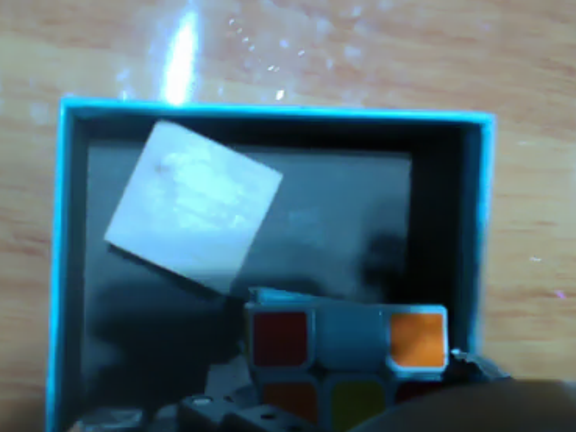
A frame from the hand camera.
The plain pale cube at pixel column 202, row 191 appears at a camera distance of 24.8 cm.
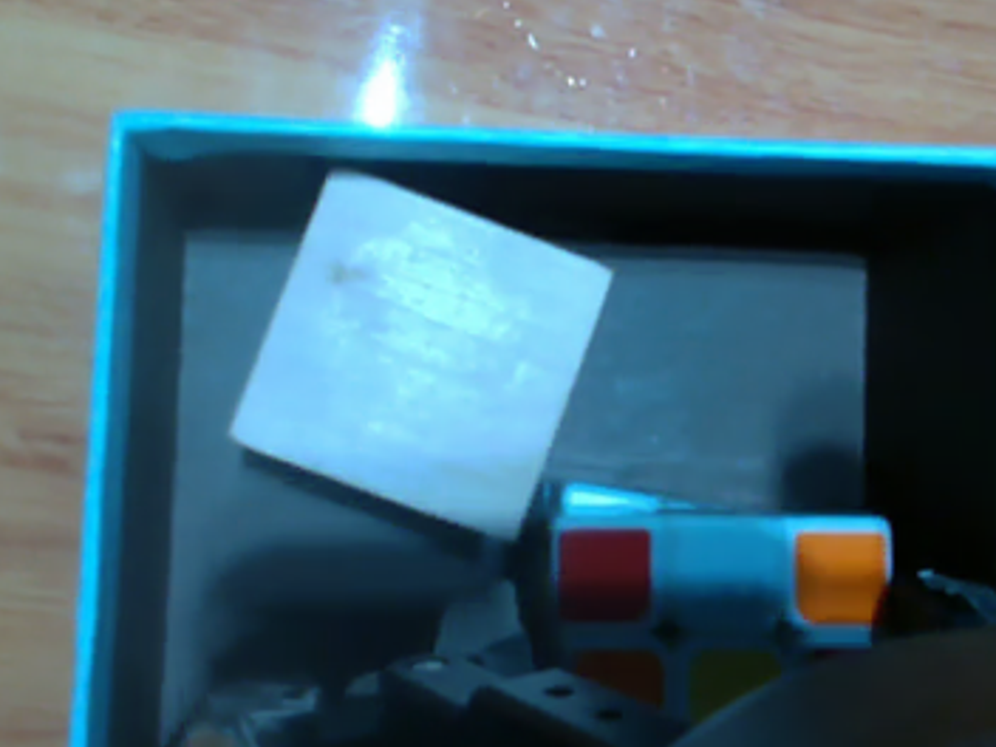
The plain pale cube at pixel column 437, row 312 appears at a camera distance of 20.3 cm.
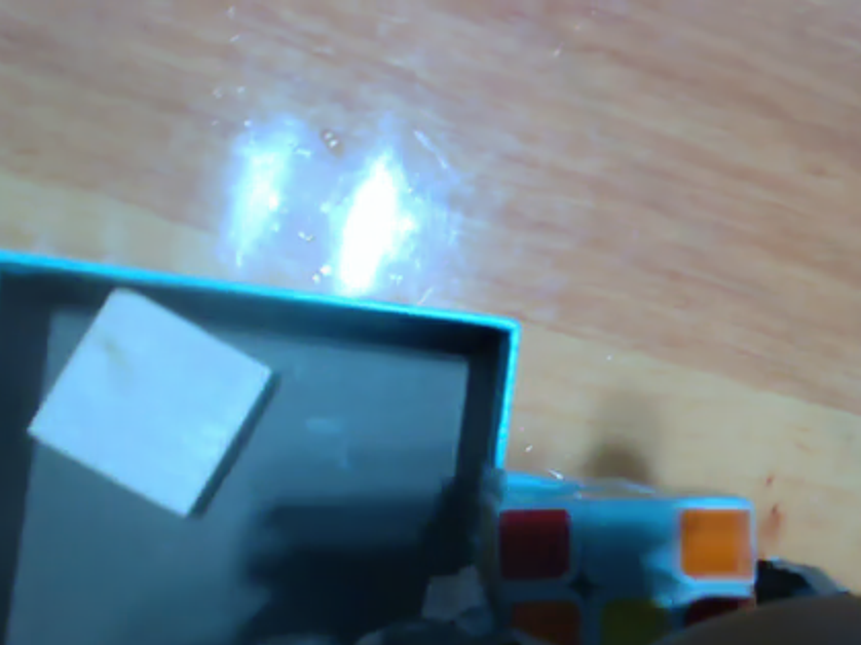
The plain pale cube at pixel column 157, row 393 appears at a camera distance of 26.0 cm.
